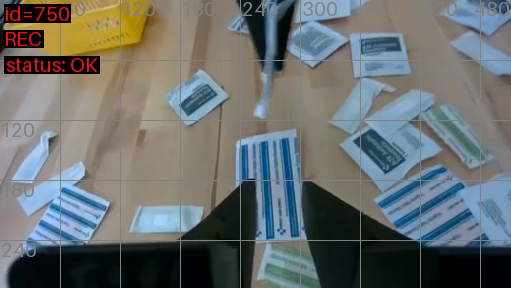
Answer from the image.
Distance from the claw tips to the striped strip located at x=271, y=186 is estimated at 9.7 centimeters.
